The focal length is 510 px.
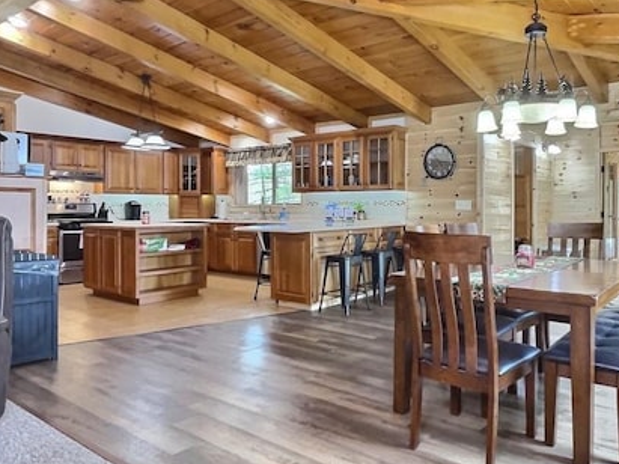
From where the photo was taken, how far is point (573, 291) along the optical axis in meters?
2.14

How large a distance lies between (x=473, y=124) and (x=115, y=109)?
18.5 feet

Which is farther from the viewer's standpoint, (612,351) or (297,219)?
(297,219)

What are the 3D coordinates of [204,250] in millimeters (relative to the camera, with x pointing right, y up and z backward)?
(-1281, -226, -6646)

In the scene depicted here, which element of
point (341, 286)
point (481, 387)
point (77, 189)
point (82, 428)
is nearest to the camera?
point (481, 387)

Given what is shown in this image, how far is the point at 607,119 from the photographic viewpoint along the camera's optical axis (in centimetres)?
564

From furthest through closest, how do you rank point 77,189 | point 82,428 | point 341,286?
point 77,189
point 341,286
point 82,428

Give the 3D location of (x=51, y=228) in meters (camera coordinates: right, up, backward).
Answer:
(-3.59, 0.07, -7.80)

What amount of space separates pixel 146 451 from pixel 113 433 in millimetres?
294

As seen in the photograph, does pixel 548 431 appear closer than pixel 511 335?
Yes

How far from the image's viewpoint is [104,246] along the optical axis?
21.0 ft

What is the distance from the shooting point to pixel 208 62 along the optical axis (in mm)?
6376

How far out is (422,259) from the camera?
2196mm

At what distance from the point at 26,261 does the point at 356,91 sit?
430cm

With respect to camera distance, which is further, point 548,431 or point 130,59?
point 130,59

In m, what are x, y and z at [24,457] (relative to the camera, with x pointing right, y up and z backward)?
(-1.19, -0.95, -2.40)

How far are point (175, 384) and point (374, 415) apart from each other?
1.29 meters

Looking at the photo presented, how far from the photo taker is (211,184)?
9.23 metres

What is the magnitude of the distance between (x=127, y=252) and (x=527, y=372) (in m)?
4.86

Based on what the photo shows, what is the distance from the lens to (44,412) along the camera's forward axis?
9.68 feet

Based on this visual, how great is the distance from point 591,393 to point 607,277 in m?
0.72

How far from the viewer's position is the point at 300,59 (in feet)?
19.4

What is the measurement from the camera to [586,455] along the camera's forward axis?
2059mm
